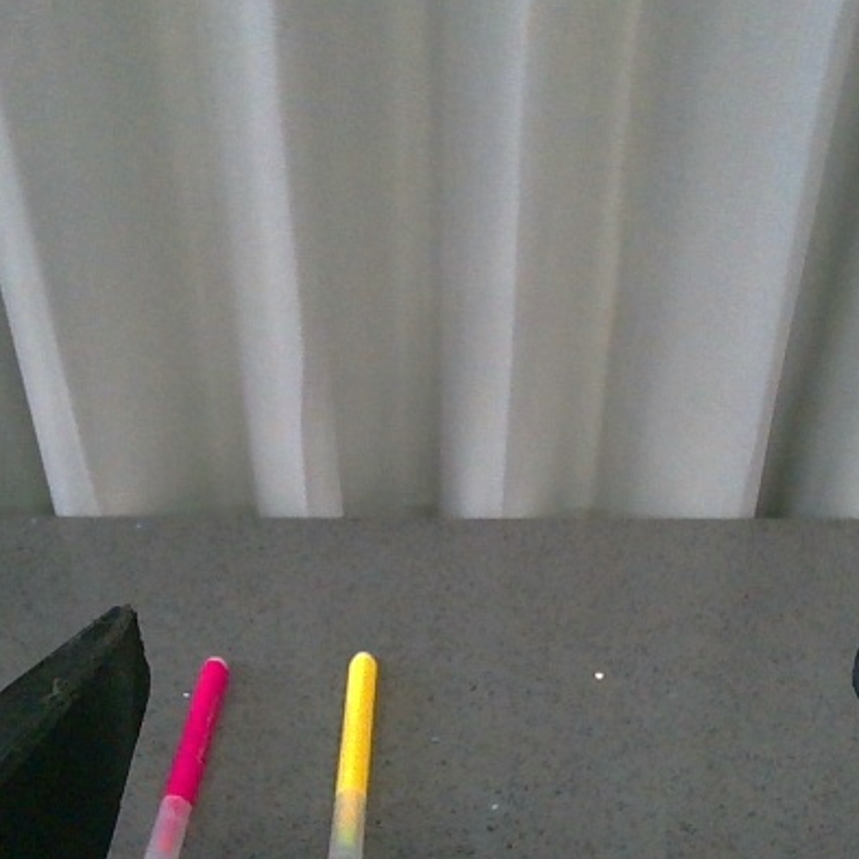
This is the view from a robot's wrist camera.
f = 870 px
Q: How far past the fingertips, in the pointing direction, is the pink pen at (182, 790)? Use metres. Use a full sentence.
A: The forward distance from the fingertips along the gripper's axis to the pink pen at (182, 790) is 0.205 metres.
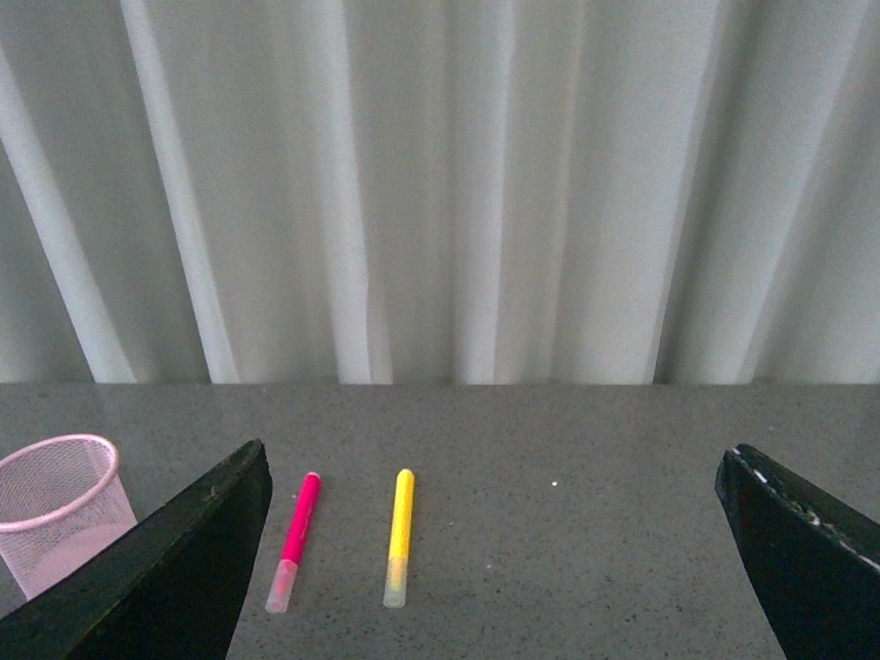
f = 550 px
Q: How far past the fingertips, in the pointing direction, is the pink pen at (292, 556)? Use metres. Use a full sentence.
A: The forward distance from the fingertips along the gripper's axis to the pink pen at (292, 556) is 0.205 metres.
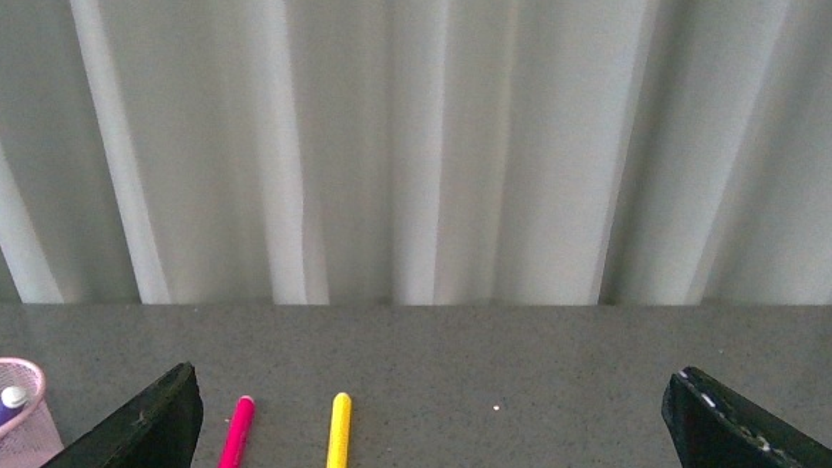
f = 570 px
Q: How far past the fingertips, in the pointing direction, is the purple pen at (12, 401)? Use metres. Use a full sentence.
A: The forward distance from the fingertips along the gripper's axis to the purple pen at (12, 401) is 0.214 metres.
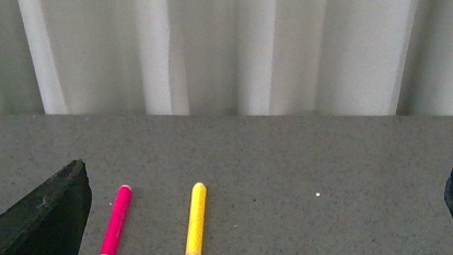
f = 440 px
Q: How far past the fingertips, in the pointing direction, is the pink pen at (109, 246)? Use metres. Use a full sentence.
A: The forward distance from the fingertips along the gripper's axis to the pink pen at (109, 246) is 0.211 metres.
